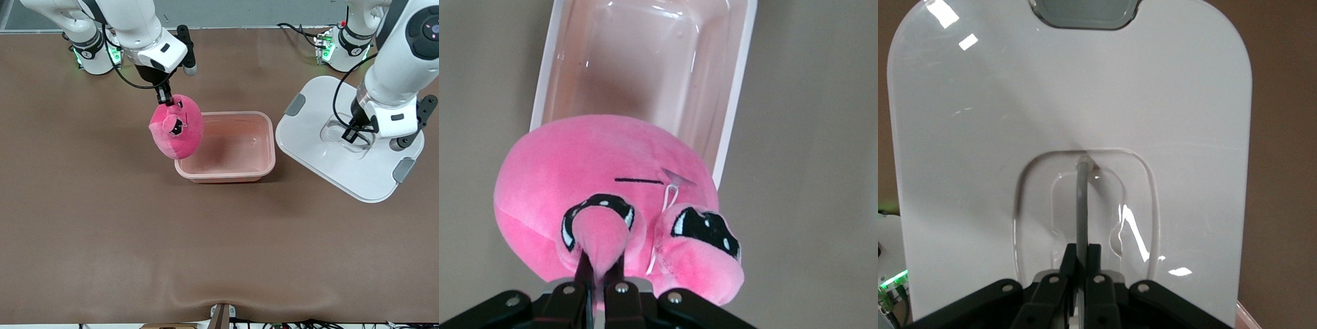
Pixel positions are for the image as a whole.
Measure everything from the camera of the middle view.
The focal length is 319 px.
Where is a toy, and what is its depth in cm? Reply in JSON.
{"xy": [606, 187], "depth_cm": 20.0}
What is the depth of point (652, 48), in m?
0.510
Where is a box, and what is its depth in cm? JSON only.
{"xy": [643, 48], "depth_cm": 50.9}
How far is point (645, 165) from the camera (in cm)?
21.0
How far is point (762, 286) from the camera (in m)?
0.551
